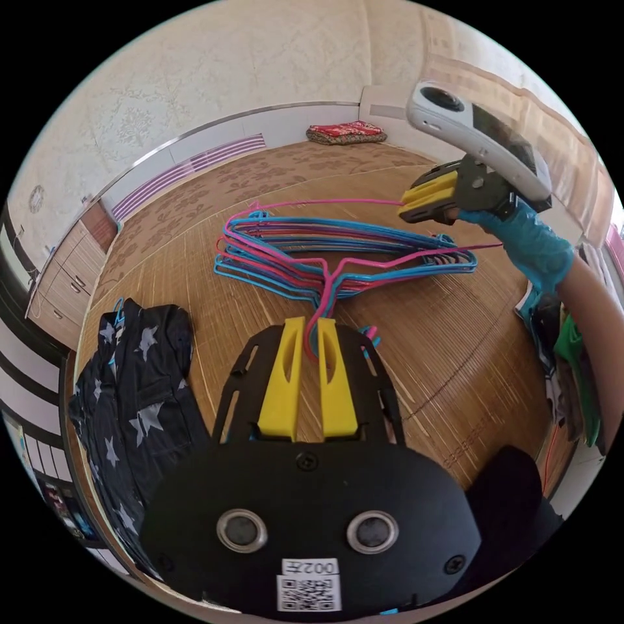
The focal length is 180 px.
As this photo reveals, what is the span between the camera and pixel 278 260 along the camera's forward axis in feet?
0.81

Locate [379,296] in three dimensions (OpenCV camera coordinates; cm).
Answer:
(10.3, -3.1, 28.4)

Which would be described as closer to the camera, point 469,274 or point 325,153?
point 469,274

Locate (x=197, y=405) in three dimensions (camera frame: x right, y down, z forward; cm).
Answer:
(-16.8, 12.9, 21.3)

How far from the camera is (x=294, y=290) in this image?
27.5cm

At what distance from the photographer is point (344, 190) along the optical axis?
504 millimetres

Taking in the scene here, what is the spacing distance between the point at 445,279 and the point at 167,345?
20.26 inches

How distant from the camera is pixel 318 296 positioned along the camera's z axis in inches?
10.55

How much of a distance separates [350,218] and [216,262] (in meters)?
0.33

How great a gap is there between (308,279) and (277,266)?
0.05m

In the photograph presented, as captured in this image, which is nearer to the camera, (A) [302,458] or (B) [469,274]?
(A) [302,458]

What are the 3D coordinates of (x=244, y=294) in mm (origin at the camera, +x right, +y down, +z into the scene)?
(-124, -37, 307)

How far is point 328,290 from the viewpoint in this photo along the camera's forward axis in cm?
19.8

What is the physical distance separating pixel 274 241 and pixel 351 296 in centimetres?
17.8

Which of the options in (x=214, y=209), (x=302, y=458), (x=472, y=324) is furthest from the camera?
(x=214, y=209)

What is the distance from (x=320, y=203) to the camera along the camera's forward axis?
0.46m

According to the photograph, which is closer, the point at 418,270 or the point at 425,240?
the point at 418,270

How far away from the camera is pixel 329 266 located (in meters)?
0.32

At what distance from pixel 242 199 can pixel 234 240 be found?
0.38 meters

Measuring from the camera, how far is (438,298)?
27.5 centimetres

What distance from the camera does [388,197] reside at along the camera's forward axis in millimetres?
473

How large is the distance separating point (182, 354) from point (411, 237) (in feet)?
1.33

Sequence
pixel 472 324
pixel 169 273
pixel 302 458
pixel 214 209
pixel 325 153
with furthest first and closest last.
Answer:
1. pixel 325 153
2. pixel 214 209
3. pixel 169 273
4. pixel 472 324
5. pixel 302 458
